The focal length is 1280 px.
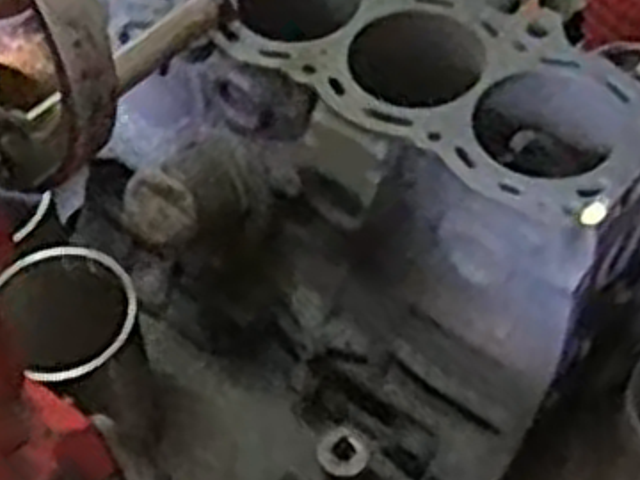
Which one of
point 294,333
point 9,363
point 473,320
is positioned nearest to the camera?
point 9,363

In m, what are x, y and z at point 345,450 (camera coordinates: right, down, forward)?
(0.017, 0.143, 0.876)

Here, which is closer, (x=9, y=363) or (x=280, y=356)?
(x=9, y=363)

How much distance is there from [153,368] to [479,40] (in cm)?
36.7

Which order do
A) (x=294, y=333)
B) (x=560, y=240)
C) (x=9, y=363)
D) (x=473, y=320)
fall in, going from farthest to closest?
(x=294, y=333) → (x=473, y=320) → (x=560, y=240) → (x=9, y=363)

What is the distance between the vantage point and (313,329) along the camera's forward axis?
2.972 feet

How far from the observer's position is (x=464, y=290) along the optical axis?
0.816 meters

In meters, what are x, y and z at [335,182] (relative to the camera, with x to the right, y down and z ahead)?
(0.009, -0.036, 0.804)

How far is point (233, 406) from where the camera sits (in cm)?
98.0

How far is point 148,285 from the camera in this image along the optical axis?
0.996m

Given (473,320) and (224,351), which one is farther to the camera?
(224,351)

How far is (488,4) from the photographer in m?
0.830

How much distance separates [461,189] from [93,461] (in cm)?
31.0

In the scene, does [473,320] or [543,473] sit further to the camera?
[543,473]

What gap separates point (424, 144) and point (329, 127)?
0.061 m

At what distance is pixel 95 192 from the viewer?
1.001 meters

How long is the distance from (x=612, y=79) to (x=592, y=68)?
0.013m

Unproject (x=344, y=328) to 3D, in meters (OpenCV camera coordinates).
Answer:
(0.016, 0.061, 0.895)

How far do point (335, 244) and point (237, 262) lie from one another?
8.0 cm

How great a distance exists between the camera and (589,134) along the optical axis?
796 mm

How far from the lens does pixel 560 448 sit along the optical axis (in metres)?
0.929

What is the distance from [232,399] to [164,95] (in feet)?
0.783

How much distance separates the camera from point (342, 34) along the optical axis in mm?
809
